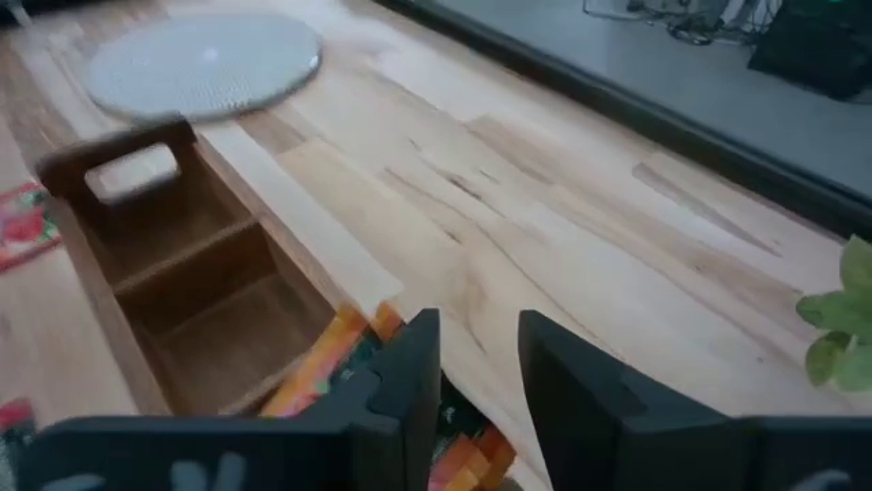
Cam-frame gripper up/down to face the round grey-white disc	Up.
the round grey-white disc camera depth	37.8 cm.
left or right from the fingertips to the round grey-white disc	Left.
